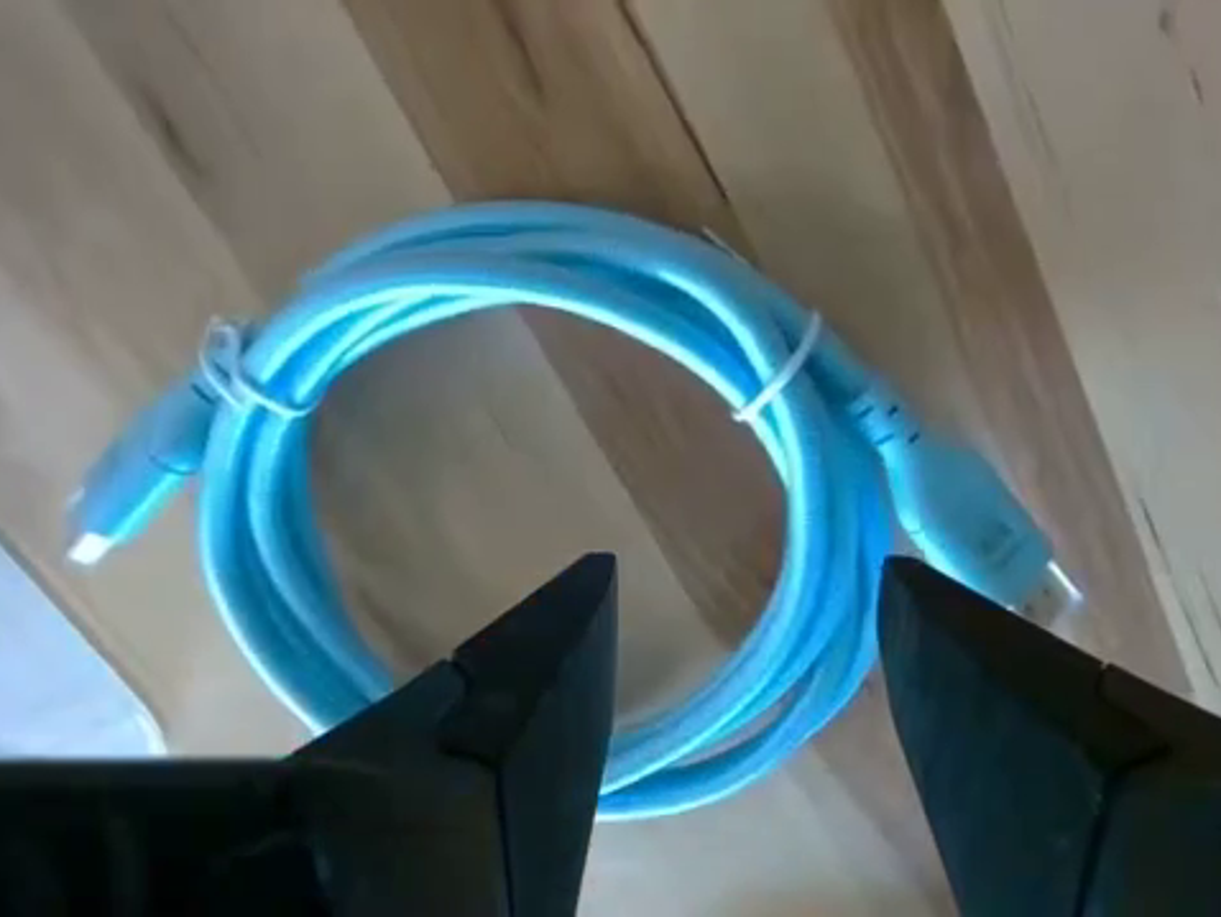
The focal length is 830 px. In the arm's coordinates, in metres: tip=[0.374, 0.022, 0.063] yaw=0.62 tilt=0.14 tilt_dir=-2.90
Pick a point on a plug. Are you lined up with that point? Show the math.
Plug: pixel (144, 468)
Going straight down, the gripper lands at: (771, 501)
Offset right in the image ~ -0.112 m
Offset up in the image ~ 0.008 m
Image right, in the arm's axes = (cos(yaw), sin(yaw)) = (cos(0.62), sin(0.62)) = (0.814, 0.581)
Image up, in the arm's axes = (-sin(yaw), cos(yaw)) = (-0.581, 0.814)
Move = offset right * image right + offset up * image up = -0.112 * (0.814, 0.581) + 0.008 * (-0.581, 0.814) = (-0.096, -0.059) m
New position = tip + move = (0.374, 0.022) + (-0.096, -0.059) = (0.278, -0.037) m
Length of the move = sqrt((-0.096)**2 + (-0.059)**2) = 0.113 m
Lined up (within 0.02 m)? 0.113 >= 0.02, so no
